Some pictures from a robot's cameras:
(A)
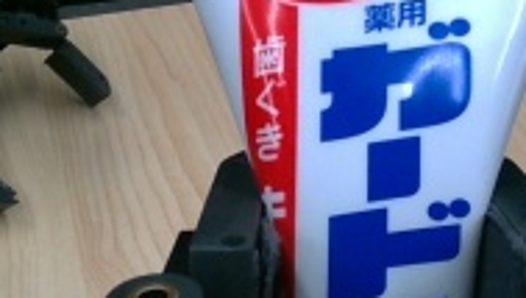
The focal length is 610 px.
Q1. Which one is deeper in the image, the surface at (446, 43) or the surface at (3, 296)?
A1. the surface at (3, 296)

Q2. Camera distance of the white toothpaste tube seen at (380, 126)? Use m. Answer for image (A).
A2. roughly 0.075m

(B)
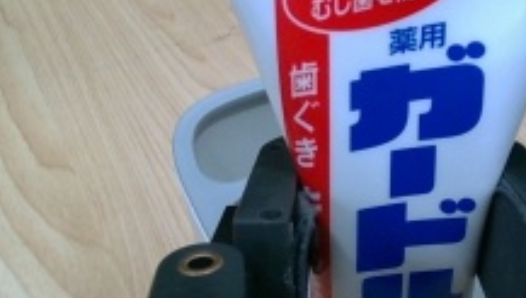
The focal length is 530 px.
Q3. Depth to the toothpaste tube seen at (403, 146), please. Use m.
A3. roughly 0.073m

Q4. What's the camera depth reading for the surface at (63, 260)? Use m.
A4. roughly 0.261m

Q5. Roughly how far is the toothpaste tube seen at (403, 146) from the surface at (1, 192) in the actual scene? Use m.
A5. roughly 0.260m

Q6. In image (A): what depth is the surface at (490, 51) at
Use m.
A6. roughly 0.072m

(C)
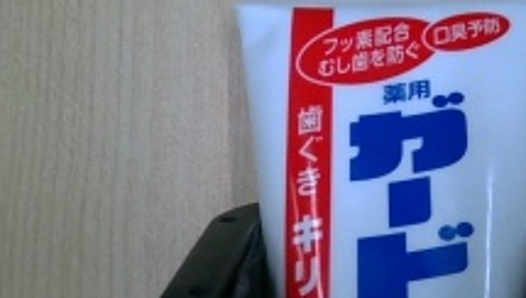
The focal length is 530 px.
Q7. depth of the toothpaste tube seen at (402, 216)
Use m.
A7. roughly 0.085m

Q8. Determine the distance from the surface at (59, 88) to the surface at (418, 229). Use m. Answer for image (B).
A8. roughly 0.294m

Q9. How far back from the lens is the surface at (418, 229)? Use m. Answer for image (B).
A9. roughly 0.080m

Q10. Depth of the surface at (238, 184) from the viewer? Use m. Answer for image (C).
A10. roughly 0.113m

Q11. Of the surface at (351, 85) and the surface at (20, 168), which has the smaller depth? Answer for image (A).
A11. the surface at (351, 85)

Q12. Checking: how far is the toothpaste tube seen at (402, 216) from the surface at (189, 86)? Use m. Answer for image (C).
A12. roughly 0.056m

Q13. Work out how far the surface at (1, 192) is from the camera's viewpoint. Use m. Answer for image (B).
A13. roughly 0.285m

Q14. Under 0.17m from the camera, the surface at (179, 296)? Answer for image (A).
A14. yes

